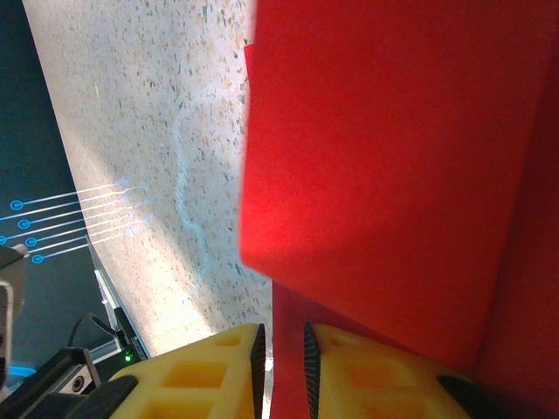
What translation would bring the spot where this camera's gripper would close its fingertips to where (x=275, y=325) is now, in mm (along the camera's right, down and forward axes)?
(-3, 0, 12)

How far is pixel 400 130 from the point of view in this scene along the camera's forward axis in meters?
0.06

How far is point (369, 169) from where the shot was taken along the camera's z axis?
0.06 m

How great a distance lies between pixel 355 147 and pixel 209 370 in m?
0.05

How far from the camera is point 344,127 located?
6.5 cm

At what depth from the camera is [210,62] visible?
4.17 inches

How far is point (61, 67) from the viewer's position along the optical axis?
34.0 centimetres

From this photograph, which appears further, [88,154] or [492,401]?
[88,154]

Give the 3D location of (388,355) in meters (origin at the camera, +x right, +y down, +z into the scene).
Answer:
(0.022, 0.029, 0.070)

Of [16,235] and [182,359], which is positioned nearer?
[182,359]

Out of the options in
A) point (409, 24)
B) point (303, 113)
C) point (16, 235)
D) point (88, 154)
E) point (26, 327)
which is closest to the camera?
point (409, 24)

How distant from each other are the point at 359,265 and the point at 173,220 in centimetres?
13.2

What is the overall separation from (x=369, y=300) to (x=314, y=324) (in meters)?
0.02

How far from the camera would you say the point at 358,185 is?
6.6 centimetres

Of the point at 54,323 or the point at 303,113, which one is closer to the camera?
the point at 303,113

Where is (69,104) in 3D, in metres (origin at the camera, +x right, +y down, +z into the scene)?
(-0.228, -0.118, 0.366)

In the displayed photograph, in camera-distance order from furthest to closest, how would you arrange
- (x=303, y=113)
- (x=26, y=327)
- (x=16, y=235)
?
1. (x=26, y=327)
2. (x=16, y=235)
3. (x=303, y=113)

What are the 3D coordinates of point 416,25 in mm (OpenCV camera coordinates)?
(20, -28, 51)

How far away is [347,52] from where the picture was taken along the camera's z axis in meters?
0.06

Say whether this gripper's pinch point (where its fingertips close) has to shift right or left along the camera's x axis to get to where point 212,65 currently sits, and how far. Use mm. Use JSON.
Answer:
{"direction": "left", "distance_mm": 22}

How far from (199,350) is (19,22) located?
619 mm

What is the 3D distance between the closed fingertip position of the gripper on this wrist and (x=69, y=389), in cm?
9.6

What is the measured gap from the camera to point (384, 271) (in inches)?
2.65

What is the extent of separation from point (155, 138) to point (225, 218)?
0.07 m

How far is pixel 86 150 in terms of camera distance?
1.179 feet

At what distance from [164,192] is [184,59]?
0.258 ft

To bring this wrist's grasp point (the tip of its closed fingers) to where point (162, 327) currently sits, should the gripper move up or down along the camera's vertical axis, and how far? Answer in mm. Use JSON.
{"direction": "down", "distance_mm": 63}
